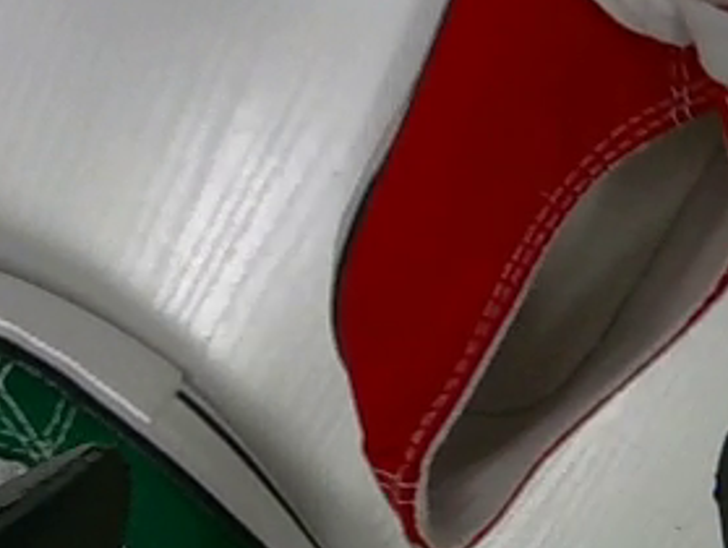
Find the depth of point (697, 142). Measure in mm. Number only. 207
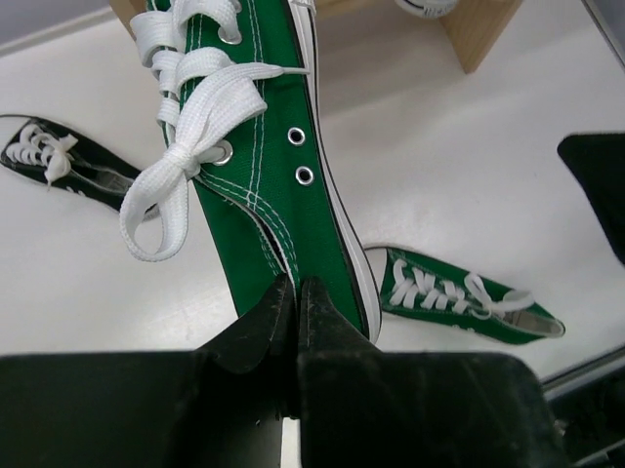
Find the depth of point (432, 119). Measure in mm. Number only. 538
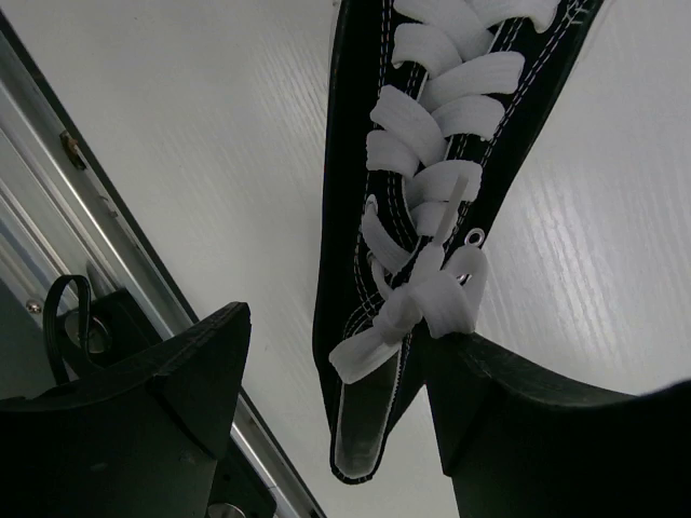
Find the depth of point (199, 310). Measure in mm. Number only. 249
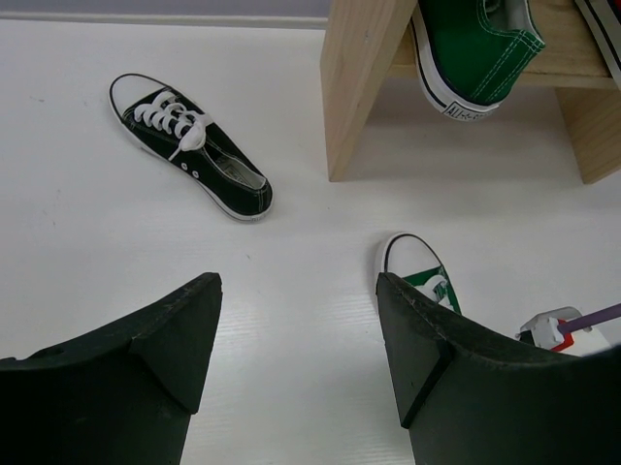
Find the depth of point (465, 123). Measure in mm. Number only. 562
